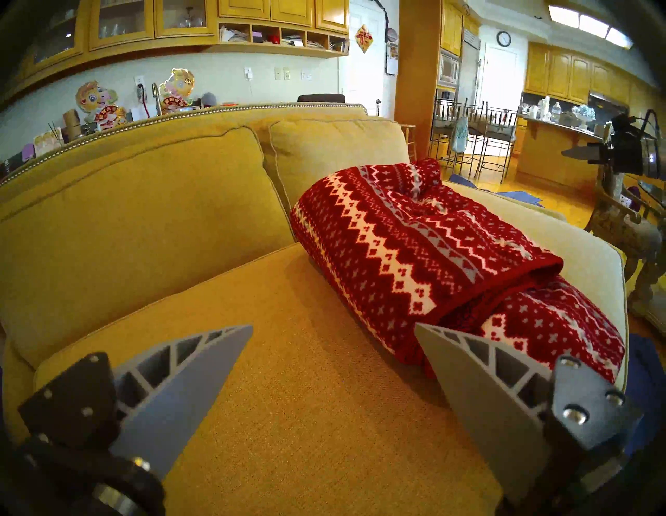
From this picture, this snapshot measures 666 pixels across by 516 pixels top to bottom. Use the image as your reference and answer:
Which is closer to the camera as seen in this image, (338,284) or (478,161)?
(338,284)

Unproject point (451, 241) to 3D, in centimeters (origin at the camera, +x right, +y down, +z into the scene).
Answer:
(11.8, -1.6, 24.5)

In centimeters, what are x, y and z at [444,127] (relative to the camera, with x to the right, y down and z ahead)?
(141.0, -162.4, 297.6)

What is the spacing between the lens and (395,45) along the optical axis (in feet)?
9.83

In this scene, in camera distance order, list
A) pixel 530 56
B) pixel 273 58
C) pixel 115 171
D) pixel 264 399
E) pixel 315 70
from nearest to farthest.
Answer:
pixel 264 399 → pixel 115 171 → pixel 273 58 → pixel 315 70 → pixel 530 56

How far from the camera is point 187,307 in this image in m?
0.35

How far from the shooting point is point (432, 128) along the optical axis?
3.15 meters

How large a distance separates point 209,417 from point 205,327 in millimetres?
124

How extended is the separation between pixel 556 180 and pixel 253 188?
4.30 metres

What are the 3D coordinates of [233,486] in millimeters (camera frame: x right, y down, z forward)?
(-81, 188, 172)

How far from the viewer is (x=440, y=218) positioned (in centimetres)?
27.7

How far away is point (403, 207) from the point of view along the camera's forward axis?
33.5cm

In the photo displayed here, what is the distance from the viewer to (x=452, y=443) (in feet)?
0.66

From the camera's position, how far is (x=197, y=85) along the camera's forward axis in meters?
1.70

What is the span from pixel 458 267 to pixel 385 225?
94mm

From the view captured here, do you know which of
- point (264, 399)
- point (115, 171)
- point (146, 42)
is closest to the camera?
point (264, 399)

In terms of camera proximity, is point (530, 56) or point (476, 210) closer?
point (476, 210)

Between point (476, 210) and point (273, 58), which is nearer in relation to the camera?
point (476, 210)

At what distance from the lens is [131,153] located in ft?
1.34

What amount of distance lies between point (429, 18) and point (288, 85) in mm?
2213

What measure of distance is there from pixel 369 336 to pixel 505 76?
566.1cm

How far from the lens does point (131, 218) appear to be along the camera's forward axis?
0.39m

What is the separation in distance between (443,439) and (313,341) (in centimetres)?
16.9
